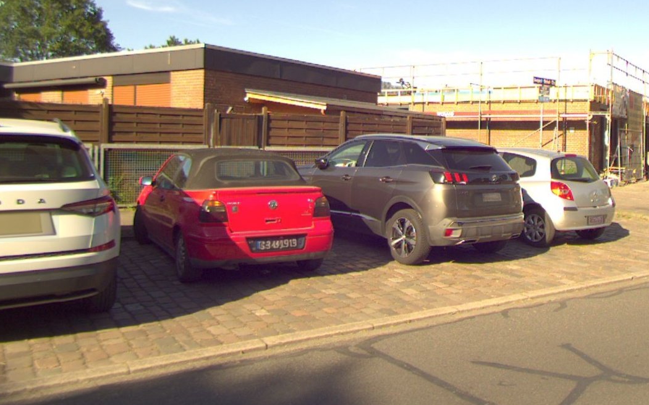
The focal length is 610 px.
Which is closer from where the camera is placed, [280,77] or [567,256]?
[567,256]

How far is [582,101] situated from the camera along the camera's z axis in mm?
21083

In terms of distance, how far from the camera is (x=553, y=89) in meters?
20.7

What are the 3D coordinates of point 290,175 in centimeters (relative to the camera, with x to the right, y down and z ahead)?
(-37, -31, 702)

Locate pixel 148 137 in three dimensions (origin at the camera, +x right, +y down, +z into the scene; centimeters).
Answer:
(-330, -122, 1202)

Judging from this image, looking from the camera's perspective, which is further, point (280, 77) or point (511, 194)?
point (280, 77)

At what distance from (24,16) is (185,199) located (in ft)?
229

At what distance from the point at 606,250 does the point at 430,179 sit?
10.6 ft

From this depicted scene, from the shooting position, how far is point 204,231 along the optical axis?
20.9ft

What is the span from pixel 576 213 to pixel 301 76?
1052cm

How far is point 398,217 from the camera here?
788 cm

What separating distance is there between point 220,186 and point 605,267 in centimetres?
485

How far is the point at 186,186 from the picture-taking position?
6.65 meters

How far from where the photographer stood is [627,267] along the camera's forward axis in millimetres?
7561

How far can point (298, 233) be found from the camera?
6.75 meters

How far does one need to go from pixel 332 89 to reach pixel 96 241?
1460 centimetres

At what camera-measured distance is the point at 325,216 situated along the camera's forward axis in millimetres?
7048

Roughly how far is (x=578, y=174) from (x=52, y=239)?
7423mm

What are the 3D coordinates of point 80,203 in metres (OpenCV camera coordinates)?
(-1.85, -0.01, 5.00)

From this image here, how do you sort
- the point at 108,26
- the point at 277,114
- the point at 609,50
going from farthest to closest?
the point at 108,26 → the point at 609,50 → the point at 277,114

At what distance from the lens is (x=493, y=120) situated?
2332 cm

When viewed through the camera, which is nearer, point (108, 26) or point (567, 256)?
point (567, 256)

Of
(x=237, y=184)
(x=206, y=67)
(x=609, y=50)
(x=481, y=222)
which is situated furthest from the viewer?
(x=609, y=50)
